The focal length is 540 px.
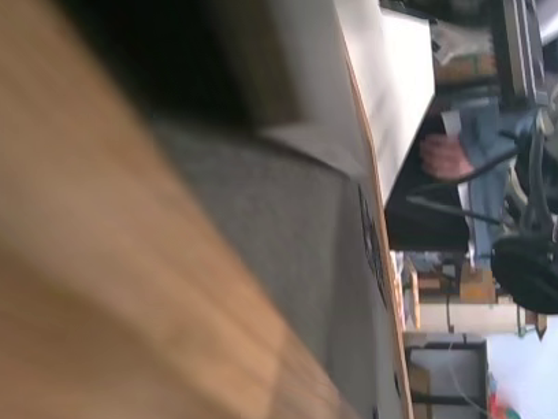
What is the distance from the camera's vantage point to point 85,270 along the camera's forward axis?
4.2 cm

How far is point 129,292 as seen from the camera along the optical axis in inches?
1.80

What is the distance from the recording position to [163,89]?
79mm

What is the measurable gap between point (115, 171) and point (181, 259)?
11 mm

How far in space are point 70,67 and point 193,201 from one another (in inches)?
0.75

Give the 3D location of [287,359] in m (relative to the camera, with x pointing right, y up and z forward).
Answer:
(0.001, -0.017, 0.062)

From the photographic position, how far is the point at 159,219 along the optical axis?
2.06 inches

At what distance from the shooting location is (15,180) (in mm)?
40

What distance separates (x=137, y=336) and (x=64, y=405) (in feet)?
0.041

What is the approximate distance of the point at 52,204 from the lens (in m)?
0.041

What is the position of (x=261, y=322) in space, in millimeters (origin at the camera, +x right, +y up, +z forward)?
(-2, -12, 61)

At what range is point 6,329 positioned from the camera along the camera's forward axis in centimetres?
4.0

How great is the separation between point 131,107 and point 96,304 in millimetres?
21

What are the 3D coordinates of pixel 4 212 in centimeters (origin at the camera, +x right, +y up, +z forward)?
(-1.8, 0.0, 3.8)

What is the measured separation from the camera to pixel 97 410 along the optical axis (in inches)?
2.00

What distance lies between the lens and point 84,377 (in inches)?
1.91
